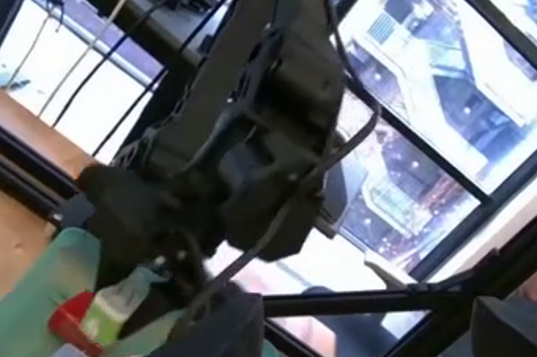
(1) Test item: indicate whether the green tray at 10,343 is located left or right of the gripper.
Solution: left
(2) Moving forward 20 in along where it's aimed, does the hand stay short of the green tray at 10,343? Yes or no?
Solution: No
